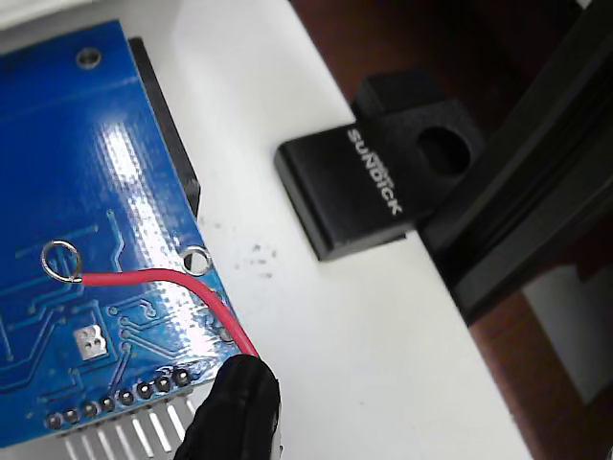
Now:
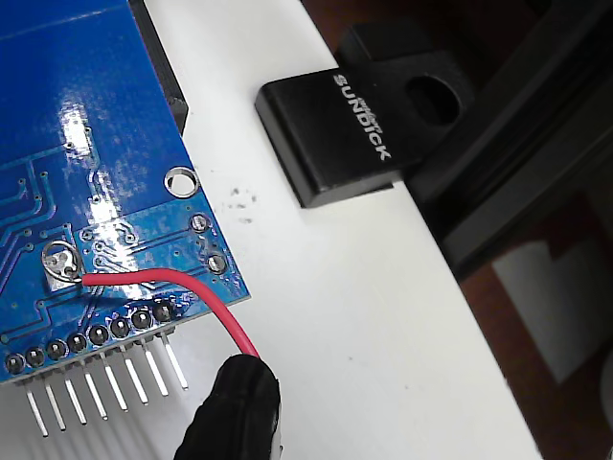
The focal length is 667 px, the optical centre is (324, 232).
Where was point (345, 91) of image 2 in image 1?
[358, 147]
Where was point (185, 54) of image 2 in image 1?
[206, 113]
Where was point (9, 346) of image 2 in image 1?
[48, 406]
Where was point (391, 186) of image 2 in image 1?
[404, 237]
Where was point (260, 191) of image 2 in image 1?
[279, 246]
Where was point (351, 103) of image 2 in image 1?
[364, 158]
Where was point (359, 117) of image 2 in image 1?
[372, 172]
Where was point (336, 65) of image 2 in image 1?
[353, 118]
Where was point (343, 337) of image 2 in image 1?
[357, 381]
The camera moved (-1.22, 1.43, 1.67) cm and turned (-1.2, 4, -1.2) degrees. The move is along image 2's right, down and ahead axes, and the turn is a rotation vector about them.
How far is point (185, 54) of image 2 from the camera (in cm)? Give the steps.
In image 1: (206, 113)
Lens distortion: too large to triangulate
Depth: about 25.4 cm
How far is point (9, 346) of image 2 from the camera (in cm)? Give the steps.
In image 1: (48, 406)
Lens distortion: too large to triangulate
Depth: about 12.0 cm
